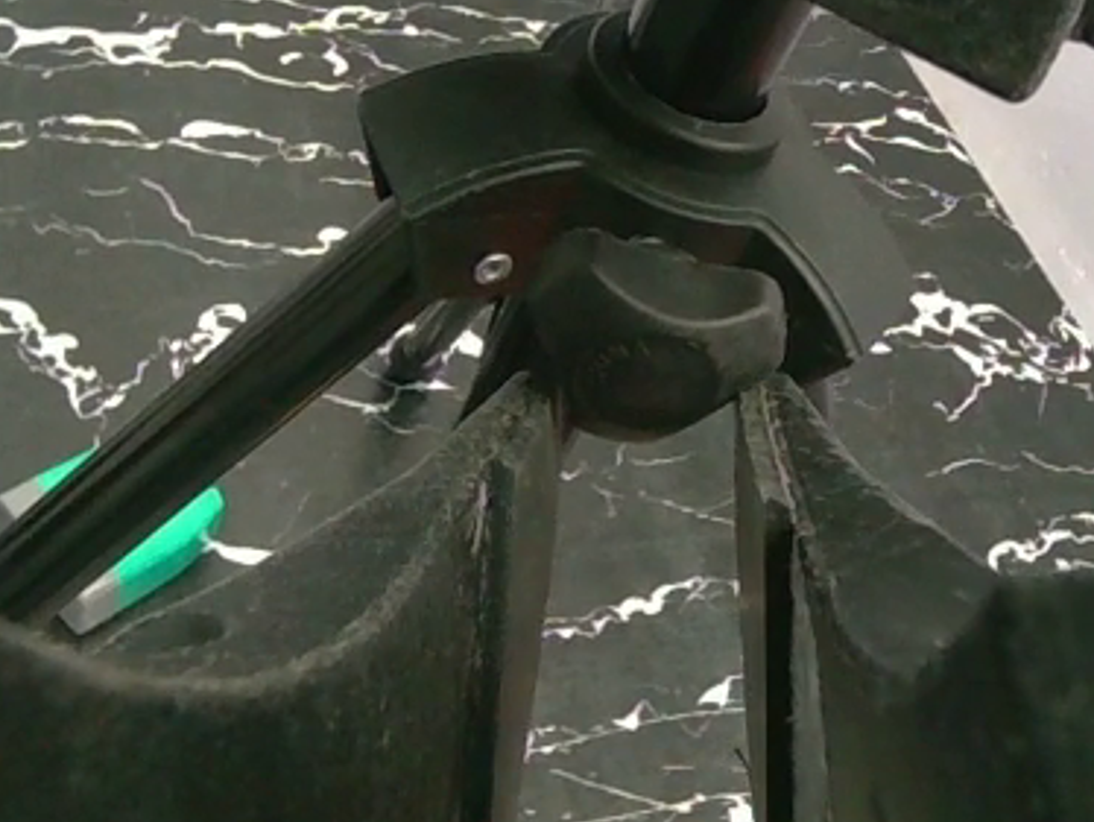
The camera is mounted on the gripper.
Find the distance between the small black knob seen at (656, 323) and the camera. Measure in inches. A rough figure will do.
about 5 inches

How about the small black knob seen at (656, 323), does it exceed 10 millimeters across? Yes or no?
yes

